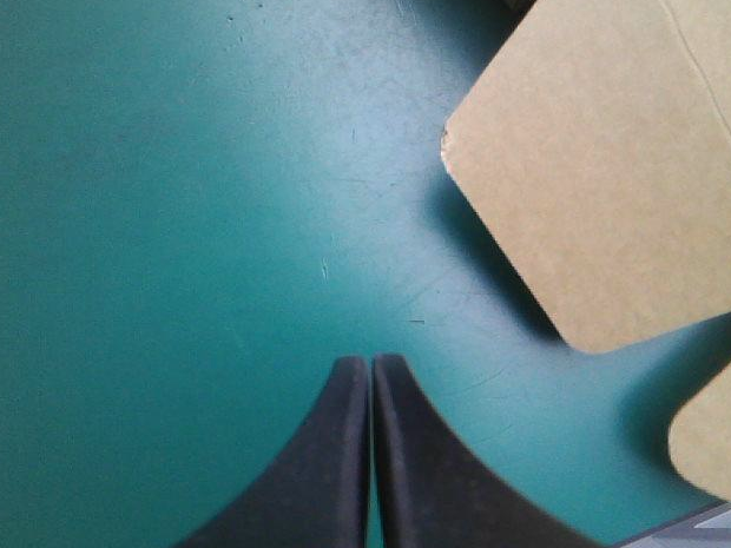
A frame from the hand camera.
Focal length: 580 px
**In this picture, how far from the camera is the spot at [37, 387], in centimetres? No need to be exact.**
About 29 centimetres

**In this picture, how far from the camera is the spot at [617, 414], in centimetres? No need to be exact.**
About 28 centimetres

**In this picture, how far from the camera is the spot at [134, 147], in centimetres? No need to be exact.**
About 29 centimetres

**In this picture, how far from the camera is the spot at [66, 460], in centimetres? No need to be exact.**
About 29 centimetres

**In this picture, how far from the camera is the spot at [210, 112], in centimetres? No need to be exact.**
About 29 centimetres

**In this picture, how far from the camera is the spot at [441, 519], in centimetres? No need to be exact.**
About 7 centimetres

